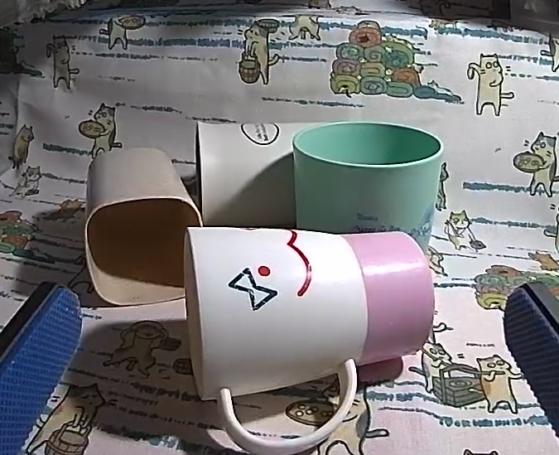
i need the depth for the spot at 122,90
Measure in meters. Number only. 0.439
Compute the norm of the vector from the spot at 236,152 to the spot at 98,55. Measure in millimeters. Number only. 196
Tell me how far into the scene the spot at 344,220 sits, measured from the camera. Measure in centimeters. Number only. 28.2
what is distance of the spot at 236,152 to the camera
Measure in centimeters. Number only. 34.2
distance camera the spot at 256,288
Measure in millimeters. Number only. 200
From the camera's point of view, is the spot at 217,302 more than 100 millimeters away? Yes.
